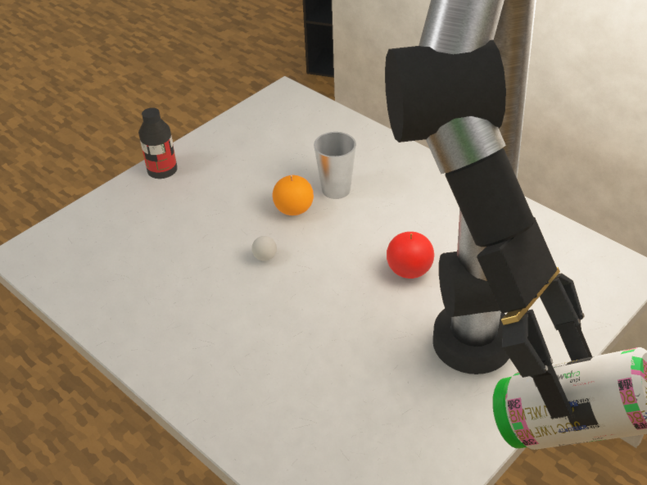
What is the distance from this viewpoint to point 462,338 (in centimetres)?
117.9

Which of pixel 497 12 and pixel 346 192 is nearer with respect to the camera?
pixel 497 12

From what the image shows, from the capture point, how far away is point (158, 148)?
1478mm

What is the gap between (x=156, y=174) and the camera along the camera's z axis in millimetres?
1516

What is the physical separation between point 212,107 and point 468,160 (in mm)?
2163

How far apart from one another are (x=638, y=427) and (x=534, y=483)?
1.099m

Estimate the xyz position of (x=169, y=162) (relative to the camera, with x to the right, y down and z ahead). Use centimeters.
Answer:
(-27.2, -14.1, 150.8)

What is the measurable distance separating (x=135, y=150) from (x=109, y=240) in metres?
1.330

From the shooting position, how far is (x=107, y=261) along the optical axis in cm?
137.5

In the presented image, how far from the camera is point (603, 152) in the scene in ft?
4.905

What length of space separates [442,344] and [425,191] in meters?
0.369

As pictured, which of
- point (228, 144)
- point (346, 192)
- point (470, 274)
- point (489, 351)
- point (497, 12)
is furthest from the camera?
point (228, 144)

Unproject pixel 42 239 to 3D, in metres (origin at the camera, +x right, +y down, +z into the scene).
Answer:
(-0.465, -0.005, 1.418)

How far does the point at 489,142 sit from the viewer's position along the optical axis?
774 millimetres

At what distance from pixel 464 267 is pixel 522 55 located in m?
0.298

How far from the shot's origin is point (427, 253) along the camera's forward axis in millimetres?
1286

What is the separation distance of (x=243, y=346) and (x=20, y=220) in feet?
4.778

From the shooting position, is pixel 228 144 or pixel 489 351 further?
pixel 228 144

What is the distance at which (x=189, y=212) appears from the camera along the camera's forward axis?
57.28 inches

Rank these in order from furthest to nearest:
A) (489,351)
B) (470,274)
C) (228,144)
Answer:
(228,144) > (489,351) > (470,274)

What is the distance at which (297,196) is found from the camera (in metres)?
1.396

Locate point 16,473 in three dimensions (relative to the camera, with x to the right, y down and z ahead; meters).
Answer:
(-0.667, 0.504, 1.860)

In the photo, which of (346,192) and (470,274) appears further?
(346,192)
